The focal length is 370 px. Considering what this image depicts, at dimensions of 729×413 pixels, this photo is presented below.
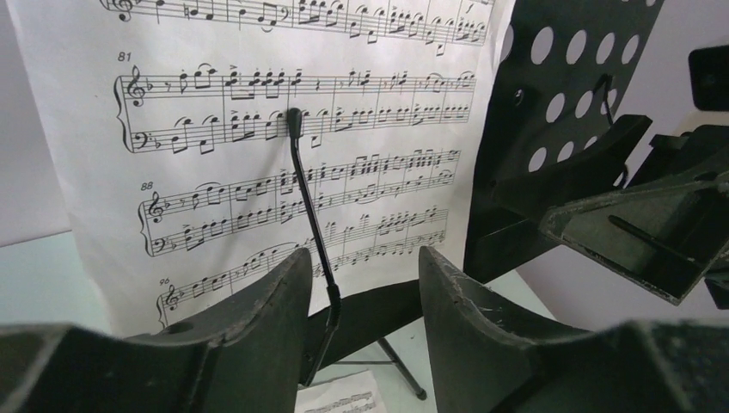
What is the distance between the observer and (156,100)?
11.8 cm

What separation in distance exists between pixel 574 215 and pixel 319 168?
132 mm

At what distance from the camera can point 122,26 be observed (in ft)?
0.341

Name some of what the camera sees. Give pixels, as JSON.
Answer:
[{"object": "thin wire retainer", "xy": [309, 206]}]

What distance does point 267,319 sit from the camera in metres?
0.083

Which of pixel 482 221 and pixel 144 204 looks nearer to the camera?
pixel 144 204

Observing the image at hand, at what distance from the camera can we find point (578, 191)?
255 mm

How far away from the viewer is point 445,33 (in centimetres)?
18.1

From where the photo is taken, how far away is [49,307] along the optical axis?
0.573 metres

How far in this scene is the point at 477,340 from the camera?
0.217 feet

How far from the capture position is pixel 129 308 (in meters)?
0.139

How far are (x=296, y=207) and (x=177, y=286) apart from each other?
0.060 metres

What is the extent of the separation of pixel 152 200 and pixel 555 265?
941mm

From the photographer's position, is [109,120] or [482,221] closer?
[109,120]

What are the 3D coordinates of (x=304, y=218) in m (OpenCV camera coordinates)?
(-0.030, 0.005, 0.180)

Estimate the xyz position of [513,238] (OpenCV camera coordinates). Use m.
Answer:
(0.123, 0.026, 0.307)

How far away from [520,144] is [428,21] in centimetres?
13.9

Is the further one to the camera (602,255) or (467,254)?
(467,254)
